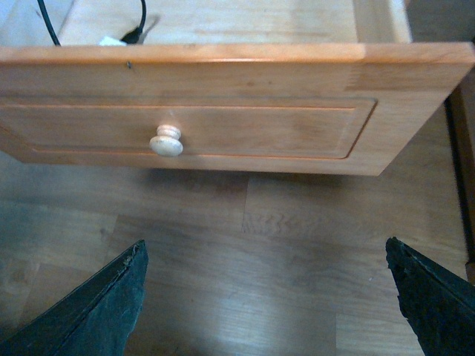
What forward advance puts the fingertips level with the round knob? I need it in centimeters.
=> around 12.7 cm
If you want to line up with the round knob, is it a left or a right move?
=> left
